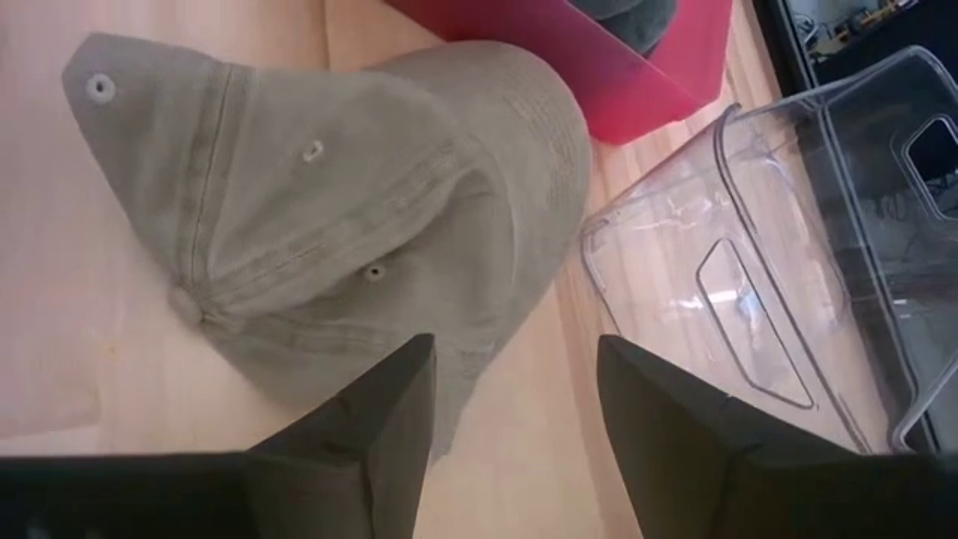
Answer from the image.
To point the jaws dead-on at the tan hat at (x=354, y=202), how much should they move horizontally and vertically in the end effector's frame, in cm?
left 5.0 centimetres and up 2.2 centimetres
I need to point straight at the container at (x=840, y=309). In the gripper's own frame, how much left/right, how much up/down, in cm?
right 27.2 centimetres and down 10.2 centimetres
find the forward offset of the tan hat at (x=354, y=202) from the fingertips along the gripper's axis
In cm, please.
5.8 centimetres
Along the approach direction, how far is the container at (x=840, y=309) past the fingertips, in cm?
24.4 centimetres
